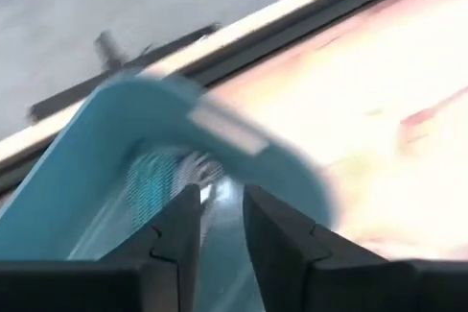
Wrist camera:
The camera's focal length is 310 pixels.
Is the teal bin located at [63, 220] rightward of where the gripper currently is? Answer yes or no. no
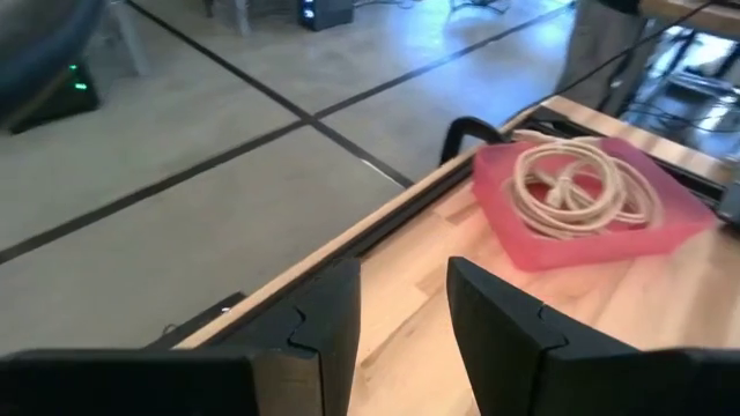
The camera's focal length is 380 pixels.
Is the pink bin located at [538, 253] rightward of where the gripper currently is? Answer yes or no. yes
